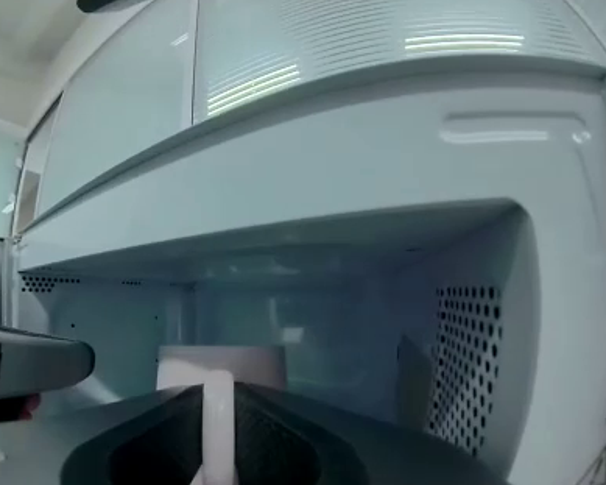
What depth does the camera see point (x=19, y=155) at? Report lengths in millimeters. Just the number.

1197

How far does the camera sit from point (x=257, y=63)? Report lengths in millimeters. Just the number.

478

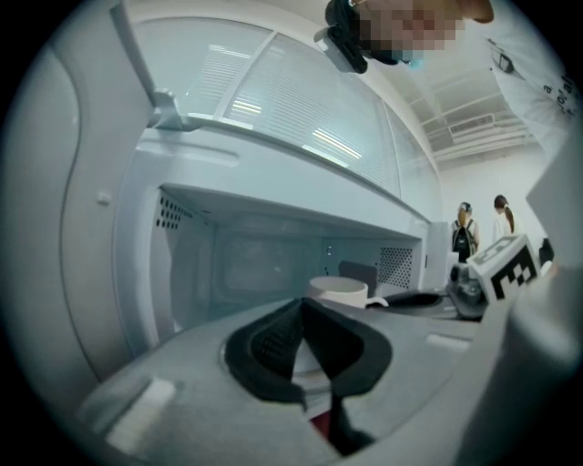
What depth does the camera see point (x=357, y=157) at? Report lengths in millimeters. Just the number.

691

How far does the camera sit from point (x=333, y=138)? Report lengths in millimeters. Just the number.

618

